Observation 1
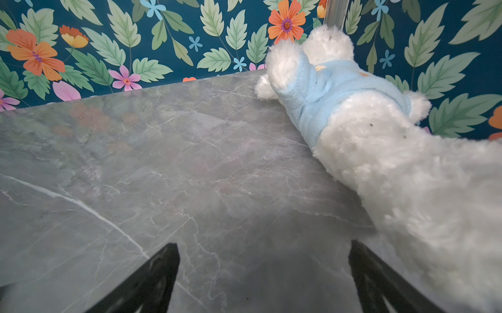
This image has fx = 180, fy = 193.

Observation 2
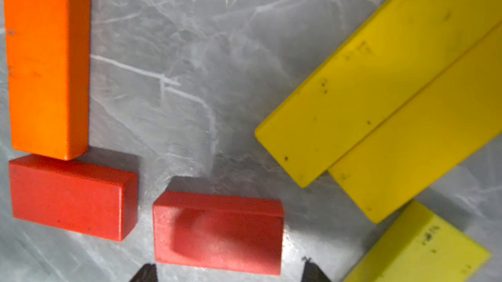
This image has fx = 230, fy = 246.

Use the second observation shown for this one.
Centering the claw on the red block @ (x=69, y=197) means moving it 7.4 centimeters left and 1.8 centimeters up.
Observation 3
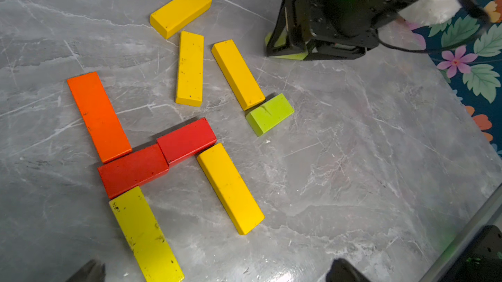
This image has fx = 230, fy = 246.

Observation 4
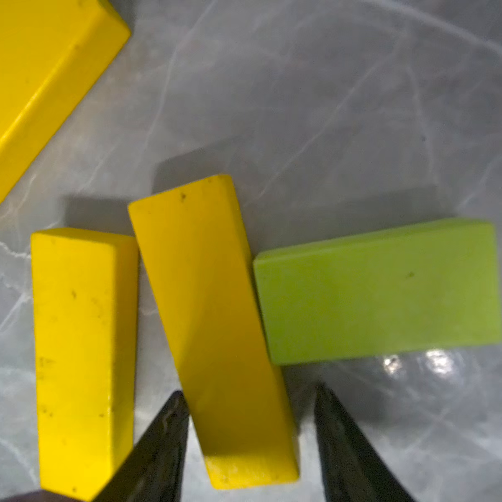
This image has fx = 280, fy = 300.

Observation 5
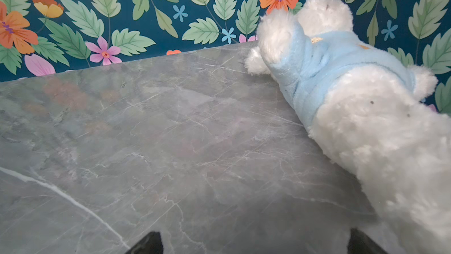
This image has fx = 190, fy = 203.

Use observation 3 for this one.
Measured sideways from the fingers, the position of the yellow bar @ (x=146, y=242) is 6.7 centimeters left.
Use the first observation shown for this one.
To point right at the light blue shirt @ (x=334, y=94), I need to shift 6.3 centimeters right and 6.3 centimeters up.
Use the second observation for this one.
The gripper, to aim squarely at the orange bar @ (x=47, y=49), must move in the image up.
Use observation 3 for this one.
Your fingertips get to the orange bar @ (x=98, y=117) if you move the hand 12.1 centimeters left, 0.2 centimeters up and 15.1 centimeters forward.
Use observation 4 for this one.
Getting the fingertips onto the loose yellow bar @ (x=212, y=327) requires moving 0.9 centimeters left, 3.2 centimeters up and 0.1 centimeters forward.
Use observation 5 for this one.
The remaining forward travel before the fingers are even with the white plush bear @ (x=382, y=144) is 3.9 centimeters.
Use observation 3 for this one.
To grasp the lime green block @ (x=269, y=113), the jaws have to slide right.
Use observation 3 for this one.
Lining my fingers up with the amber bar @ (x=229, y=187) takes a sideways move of 0.8 centimeters right.
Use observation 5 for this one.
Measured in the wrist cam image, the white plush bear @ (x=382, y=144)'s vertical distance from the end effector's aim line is 3.0 centimeters up.
